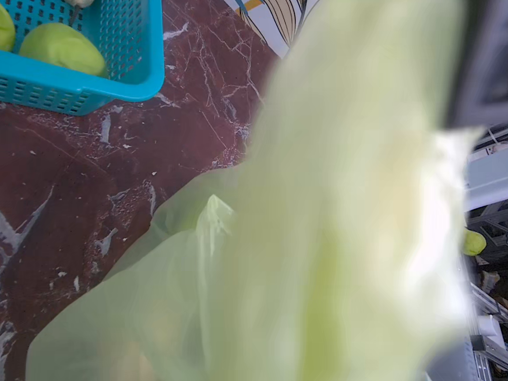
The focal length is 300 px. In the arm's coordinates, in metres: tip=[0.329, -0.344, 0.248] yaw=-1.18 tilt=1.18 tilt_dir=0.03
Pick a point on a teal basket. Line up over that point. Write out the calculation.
Teal basket: pixel (126, 19)
Spot straight below the gripper: (84, 344)
Offset right in the picture ≈ -0.058 m, ignoring height (the point only appears right of the landing spot because of the viewpoint)
Offset up in the picture ≈ 0.273 m
Picture right, in the arm's axes = (cos(yaw), sin(yaw)) = (cos(-1.18), sin(-1.18)) = (0.381, -0.925)
Picture up, in the arm's axes = (-sin(yaw), cos(yaw)) = (0.925, 0.381)
Move = offset right × picture right + offset up × picture up = -0.058 × (0.381, -0.925) + 0.273 × (0.925, 0.381) = (0.230, 0.158) m
Target = tip + move = (0.329, -0.344) + (0.230, 0.158) = (0.559, -0.186) m
Distance to move = √(0.230² + 0.158²) = 0.279 m
Lined up already (within 0.02 m)? 0.279 ≥ 0.02, so no
